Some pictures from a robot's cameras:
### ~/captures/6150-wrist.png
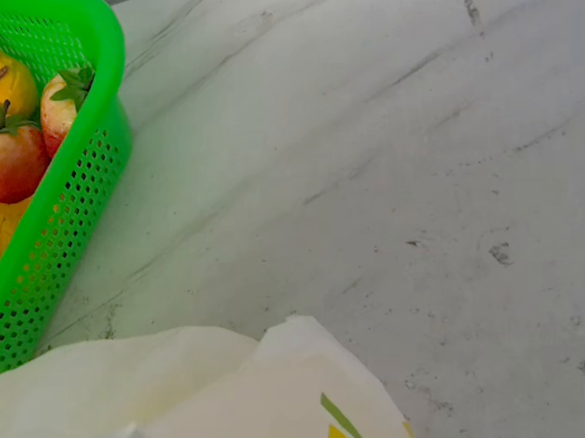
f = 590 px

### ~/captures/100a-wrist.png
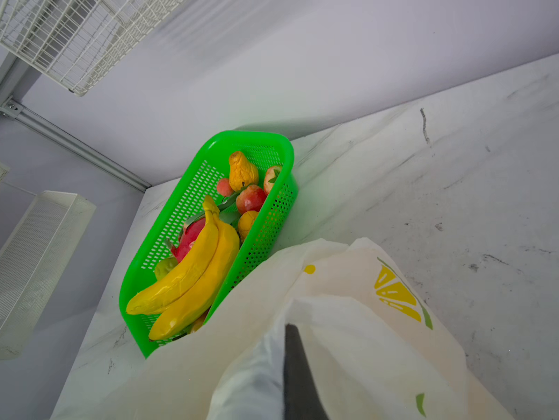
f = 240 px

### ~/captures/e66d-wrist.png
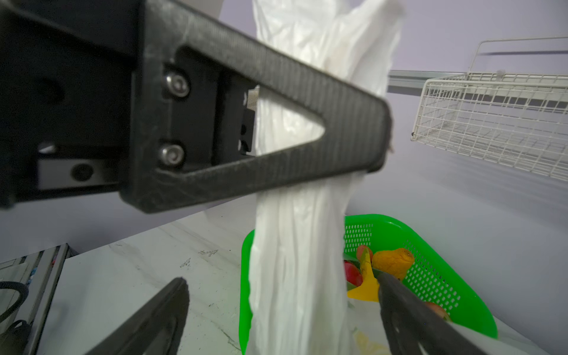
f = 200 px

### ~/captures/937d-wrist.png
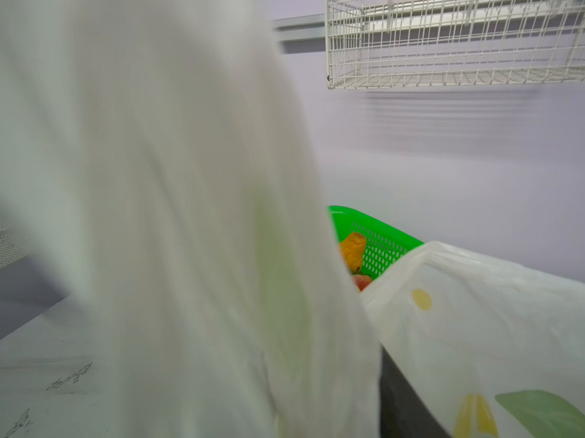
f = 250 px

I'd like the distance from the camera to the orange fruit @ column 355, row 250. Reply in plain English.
That's 16.4 inches.
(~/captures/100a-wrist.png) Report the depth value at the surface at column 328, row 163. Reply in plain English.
I'd estimate 17.3 inches.
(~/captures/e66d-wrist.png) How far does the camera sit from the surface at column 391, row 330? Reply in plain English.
Approximately 3.3 inches.
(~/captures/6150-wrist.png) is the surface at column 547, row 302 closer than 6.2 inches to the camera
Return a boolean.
false
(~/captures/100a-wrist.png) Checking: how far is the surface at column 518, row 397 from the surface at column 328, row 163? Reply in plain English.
approx 13.7 inches
